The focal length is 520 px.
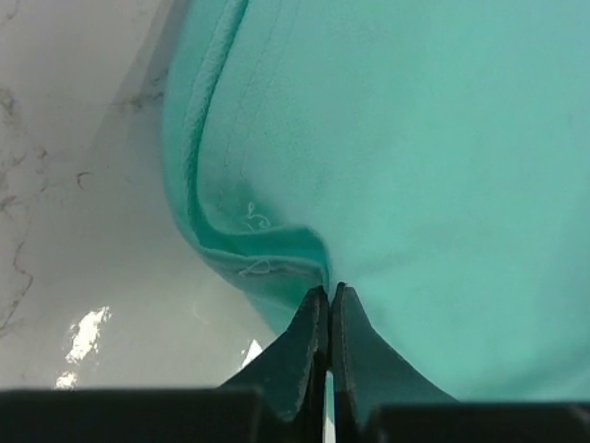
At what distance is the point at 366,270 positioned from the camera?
0.199 meters

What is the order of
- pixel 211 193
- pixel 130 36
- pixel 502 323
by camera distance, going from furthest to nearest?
pixel 502 323 > pixel 211 193 > pixel 130 36

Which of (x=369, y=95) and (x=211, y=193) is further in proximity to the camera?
(x=369, y=95)

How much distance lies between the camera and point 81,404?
0.113 feet

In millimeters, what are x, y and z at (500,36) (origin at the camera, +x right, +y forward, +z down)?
(84, 206, -76)

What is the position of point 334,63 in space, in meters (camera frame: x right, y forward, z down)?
(0.013, 0.169, -0.052)

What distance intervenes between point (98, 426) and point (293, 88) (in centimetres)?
14.2

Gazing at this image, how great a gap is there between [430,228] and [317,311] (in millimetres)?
107

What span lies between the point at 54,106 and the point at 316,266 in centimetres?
9.3

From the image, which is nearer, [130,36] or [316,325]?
[316,325]

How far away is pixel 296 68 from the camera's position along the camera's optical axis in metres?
0.162

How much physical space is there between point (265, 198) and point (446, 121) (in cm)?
8.4

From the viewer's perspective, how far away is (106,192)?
143mm

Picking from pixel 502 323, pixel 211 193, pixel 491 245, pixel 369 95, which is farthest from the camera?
pixel 502 323

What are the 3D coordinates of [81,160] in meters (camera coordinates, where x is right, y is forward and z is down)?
(-0.055, 0.137, -0.016)

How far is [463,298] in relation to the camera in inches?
9.37

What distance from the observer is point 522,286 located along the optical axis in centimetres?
26.4

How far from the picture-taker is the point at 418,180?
0.202 metres

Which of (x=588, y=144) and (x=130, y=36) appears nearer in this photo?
(x=130, y=36)

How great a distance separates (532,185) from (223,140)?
0.165 meters

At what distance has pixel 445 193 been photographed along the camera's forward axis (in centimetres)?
21.2

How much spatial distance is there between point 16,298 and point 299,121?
9.5 centimetres

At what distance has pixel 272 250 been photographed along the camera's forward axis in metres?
0.172
